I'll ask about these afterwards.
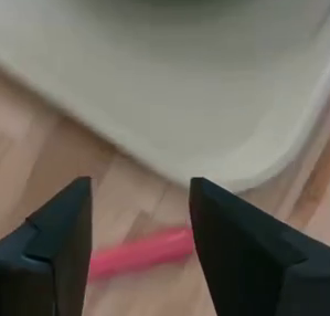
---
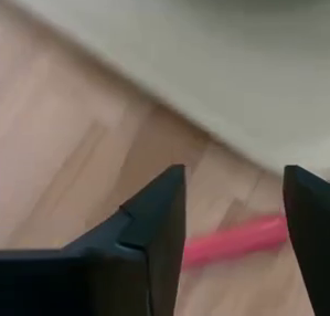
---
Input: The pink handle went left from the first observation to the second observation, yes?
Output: No.
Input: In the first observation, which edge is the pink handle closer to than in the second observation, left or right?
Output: Left.
